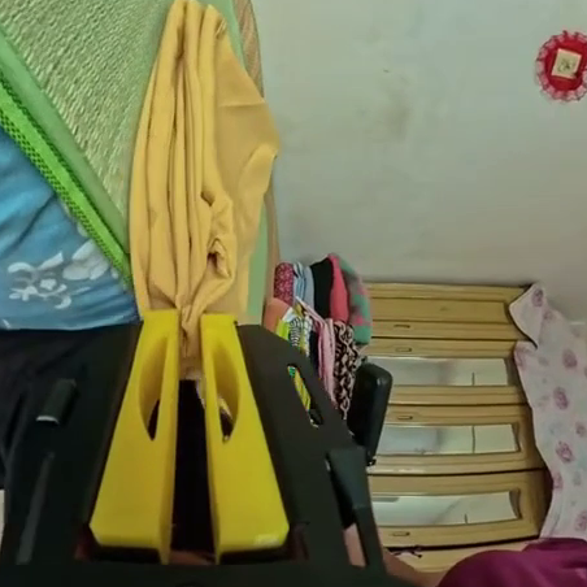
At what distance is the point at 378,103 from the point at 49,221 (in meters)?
1.79

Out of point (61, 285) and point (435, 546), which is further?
point (435, 546)

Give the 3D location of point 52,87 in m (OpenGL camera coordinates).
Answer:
(-0.128, 0.124, -0.160)

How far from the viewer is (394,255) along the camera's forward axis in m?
2.82

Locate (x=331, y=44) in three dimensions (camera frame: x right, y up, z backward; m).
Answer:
(0.222, 1.041, -1.381)

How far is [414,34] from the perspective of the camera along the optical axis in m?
1.33

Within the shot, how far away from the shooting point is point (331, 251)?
2.77m

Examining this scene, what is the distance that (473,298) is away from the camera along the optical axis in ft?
9.96

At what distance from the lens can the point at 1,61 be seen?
0.385 ft

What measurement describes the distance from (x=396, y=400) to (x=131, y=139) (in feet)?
8.96

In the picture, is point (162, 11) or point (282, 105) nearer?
point (162, 11)

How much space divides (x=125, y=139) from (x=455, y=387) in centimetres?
296.2

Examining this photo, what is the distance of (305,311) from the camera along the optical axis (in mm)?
1599

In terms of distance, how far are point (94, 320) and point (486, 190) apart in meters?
2.41

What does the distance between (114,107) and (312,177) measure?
6.378 ft

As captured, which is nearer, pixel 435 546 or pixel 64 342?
pixel 64 342

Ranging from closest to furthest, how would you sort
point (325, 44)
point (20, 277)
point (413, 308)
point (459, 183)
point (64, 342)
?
point (20, 277) < point (64, 342) < point (325, 44) < point (459, 183) < point (413, 308)

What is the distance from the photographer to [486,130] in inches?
69.13

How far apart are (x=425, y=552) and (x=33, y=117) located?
2.92 metres

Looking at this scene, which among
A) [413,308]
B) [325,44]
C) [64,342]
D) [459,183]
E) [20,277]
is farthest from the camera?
[413,308]

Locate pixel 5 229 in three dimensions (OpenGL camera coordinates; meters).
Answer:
(-0.175, 0.045, -0.177)

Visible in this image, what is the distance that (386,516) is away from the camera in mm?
2306

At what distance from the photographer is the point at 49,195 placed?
181 mm
